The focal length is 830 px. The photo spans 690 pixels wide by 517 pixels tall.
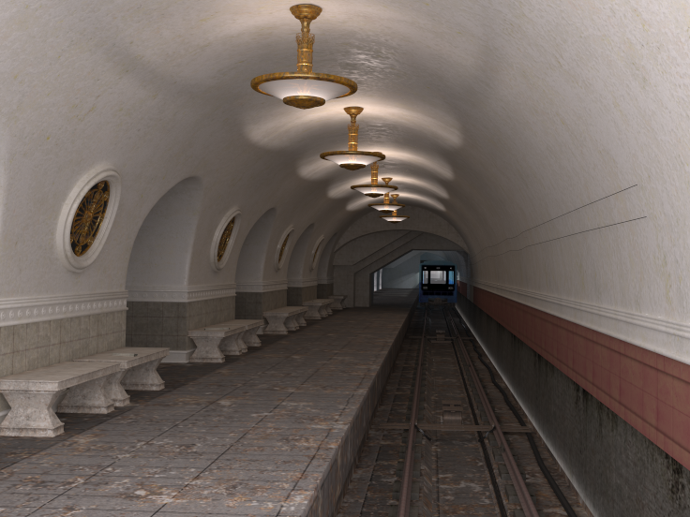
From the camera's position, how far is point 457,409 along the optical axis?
1412 centimetres

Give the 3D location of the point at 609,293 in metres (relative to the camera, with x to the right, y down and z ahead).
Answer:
(2.43, 0.32, 7.53)

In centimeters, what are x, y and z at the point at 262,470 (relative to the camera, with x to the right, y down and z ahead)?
(-62, 162, 642)

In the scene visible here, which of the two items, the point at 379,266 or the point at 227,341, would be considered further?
the point at 379,266

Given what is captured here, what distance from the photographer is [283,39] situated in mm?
8808

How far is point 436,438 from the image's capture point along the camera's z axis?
13302mm

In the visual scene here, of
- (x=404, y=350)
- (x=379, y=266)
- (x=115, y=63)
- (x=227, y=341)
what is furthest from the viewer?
(x=379, y=266)

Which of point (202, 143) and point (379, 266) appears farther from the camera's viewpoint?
point (379, 266)

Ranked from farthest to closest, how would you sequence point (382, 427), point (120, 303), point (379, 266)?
point (379, 266)
point (382, 427)
point (120, 303)

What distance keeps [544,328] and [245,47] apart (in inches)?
239

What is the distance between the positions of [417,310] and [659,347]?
47013 millimetres

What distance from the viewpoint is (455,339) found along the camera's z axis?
3011cm

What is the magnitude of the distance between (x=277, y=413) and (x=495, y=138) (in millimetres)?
4368

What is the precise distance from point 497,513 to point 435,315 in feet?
134

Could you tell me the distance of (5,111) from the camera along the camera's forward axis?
269 inches

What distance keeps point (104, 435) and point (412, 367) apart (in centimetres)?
1480

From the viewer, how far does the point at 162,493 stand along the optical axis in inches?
227

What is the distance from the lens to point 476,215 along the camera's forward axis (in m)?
20.1

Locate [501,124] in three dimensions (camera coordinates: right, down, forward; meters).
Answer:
(1.79, -1.54, 9.44)

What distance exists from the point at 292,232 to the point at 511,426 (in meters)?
9.71

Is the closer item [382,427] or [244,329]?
[382,427]

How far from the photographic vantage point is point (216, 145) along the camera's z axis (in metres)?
11.8

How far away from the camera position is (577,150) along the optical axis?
7188 mm
